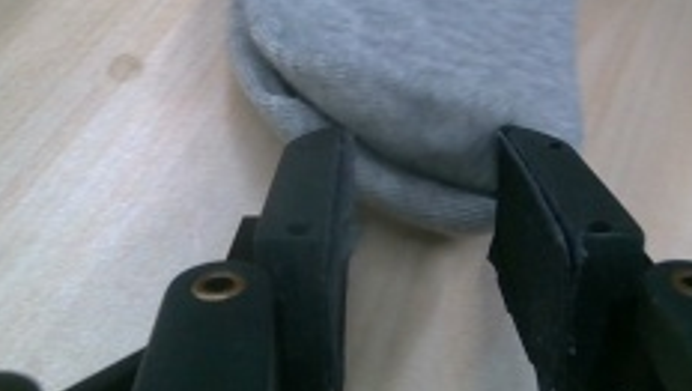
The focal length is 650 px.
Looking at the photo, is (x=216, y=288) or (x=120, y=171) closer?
(x=216, y=288)

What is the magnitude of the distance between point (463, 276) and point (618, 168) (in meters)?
0.047

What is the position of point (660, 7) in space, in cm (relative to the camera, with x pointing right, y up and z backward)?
(8.2, 4.9, -16.3)

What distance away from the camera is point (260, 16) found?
4.00 inches

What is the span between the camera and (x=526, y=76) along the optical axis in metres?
0.109

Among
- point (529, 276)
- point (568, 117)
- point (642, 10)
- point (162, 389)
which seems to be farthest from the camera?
point (642, 10)

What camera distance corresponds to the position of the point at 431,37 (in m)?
0.120

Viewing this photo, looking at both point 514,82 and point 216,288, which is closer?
point 216,288

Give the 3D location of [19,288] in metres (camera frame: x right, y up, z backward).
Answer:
(-0.050, -0.014, -0.102)

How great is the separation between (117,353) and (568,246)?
6.9 cm

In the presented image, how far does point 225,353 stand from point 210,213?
2.31 inches

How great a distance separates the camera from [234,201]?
115 mm

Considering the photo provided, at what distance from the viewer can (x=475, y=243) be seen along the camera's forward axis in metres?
0.123

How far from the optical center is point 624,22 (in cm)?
15.7

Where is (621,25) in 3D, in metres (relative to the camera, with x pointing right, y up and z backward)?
(0.069, 0.042, -0.157)

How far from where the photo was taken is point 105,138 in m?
0.114

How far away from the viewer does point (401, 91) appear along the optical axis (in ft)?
0.320

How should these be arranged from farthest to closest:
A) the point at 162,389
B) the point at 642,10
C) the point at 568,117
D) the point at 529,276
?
the point at 642,10
the point at 568,117
the point at 529,276
the point at 162,389

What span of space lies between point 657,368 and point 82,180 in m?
0.091

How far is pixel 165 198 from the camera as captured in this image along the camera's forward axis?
112 millimetres

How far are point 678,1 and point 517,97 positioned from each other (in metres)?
0.094

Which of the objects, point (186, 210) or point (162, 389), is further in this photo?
point (186, 210)
